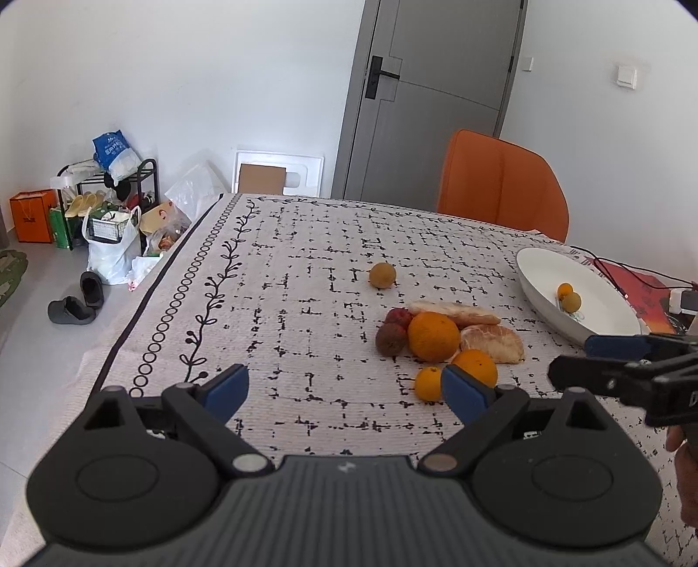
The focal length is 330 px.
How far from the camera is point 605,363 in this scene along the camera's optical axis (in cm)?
12.4

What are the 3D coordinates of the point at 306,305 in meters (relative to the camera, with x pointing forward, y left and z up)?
(0.279, 0.035, -0.013)

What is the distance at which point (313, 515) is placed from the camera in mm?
45

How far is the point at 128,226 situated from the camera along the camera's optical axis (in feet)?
4.083

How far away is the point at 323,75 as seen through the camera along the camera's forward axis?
1.352m

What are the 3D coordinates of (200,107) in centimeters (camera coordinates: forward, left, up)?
(136.1, 75.9, 95.1)

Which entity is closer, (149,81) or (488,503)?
(488,503)

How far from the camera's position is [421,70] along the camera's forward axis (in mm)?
1355

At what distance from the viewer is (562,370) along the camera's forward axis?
0.478 ft

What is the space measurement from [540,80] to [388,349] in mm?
1709

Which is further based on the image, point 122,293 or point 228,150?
point 228,150

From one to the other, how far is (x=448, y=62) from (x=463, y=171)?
1115 mm

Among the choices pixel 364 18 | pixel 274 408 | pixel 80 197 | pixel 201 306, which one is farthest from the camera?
pixel 80 197

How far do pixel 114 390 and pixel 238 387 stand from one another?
0.054 m

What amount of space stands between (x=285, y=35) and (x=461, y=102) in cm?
98.2

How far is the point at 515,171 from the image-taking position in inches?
31.70

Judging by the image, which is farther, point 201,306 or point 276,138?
point 276,138

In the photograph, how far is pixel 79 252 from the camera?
4.764ft

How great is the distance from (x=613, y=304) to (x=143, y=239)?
5.937ft

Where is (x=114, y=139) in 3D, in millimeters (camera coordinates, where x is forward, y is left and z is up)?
(1253, 1227, 802)

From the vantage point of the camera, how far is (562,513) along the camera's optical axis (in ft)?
0.123

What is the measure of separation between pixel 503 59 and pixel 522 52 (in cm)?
13.1

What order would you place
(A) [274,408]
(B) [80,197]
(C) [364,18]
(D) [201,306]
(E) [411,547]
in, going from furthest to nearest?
(B) [80,197] → (C) [364,18] → (D) [201,306] → (A) [274,408] → (E) [411,547]
